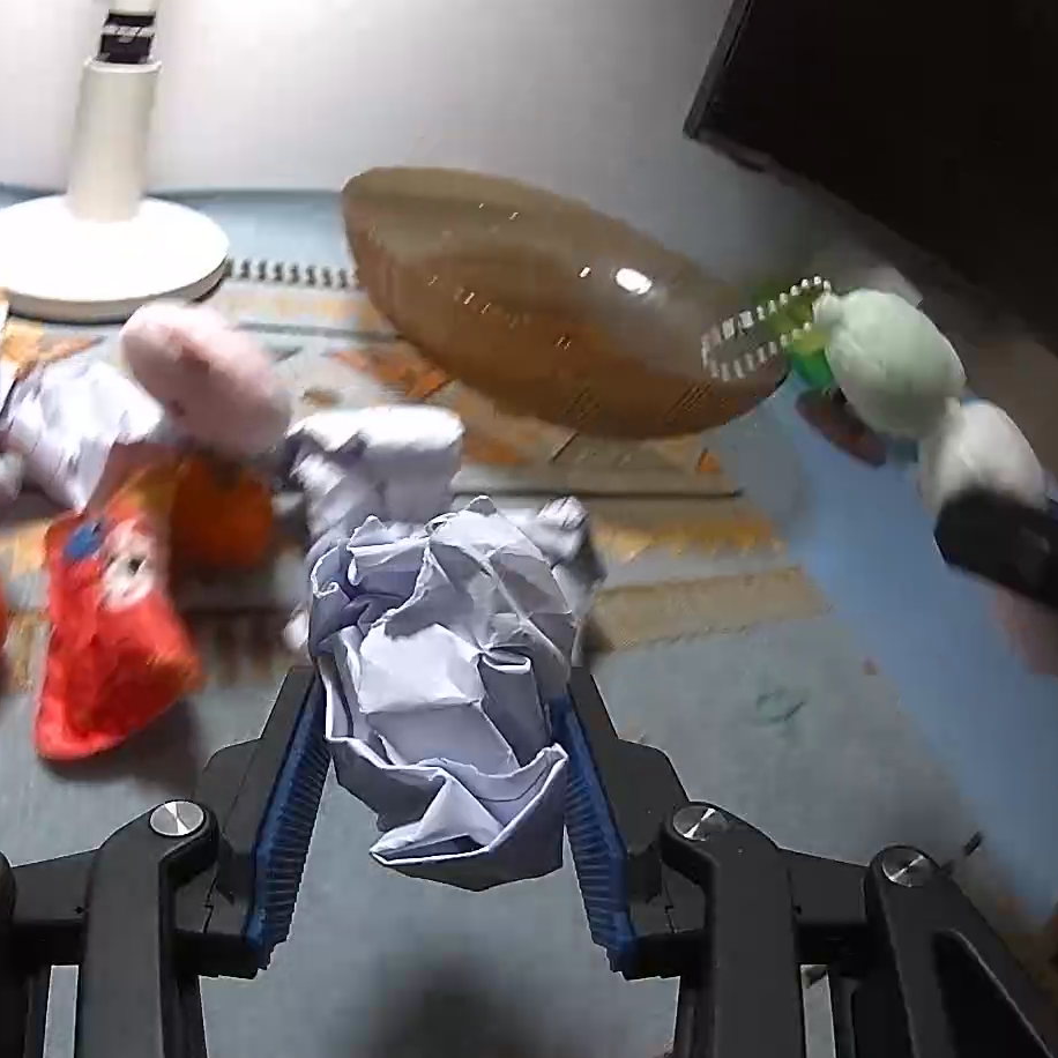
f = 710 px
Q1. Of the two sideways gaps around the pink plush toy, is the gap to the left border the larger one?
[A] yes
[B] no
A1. [B] no

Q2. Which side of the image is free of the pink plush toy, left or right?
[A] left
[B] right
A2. [B] right

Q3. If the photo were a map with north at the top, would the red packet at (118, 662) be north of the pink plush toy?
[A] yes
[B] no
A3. [B] no

